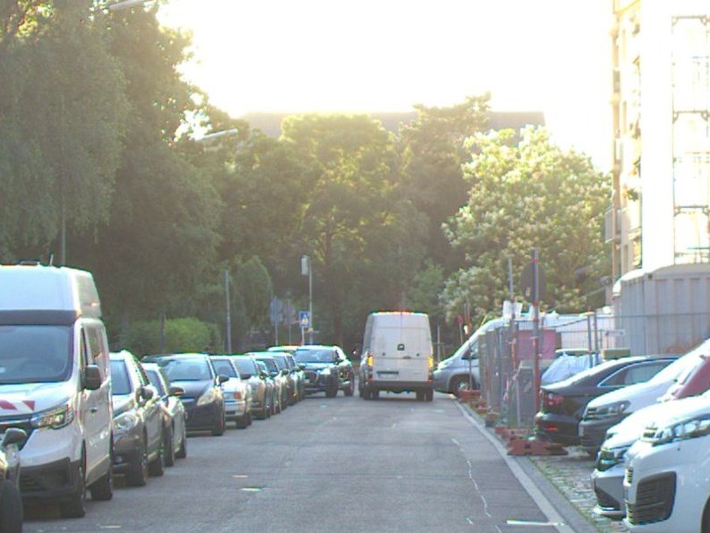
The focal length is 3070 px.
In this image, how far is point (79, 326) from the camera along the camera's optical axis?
29.8 m

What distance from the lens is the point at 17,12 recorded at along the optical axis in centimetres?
5923

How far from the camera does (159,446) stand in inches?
1375

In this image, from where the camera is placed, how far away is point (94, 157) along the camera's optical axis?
6320 cm

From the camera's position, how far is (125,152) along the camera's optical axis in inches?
2992

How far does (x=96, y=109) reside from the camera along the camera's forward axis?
63.2 m

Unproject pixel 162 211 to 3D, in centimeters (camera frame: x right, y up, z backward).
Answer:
(-482, 136, -7706)

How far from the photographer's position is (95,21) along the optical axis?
63.2m

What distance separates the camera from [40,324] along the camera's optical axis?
2965 centimetres

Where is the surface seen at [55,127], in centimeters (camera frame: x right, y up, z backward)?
(-613, 282, -6326)

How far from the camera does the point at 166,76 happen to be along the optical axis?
78.2 metres

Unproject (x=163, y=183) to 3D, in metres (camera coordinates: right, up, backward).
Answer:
(-4.80, 2.08, -77.12)
